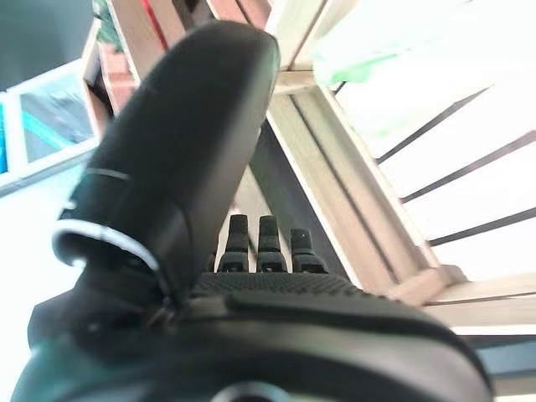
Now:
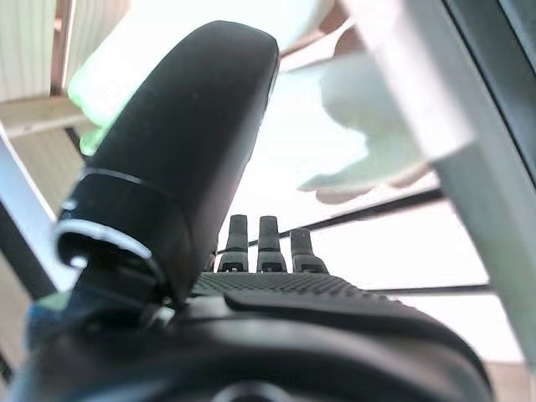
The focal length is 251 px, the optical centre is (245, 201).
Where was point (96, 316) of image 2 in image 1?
on the gripper
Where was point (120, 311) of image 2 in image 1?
on the gripper
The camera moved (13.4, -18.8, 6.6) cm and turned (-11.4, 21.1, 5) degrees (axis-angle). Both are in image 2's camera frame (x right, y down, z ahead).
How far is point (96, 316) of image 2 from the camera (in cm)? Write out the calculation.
Same point in image 1: it moves with the camera, so can't triangulate
Depth ≈ 4.9 cm
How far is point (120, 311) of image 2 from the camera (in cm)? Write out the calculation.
Same point in image 1: it moves with the camera, so can't triangulate
Depth ≈ 4.9 cm
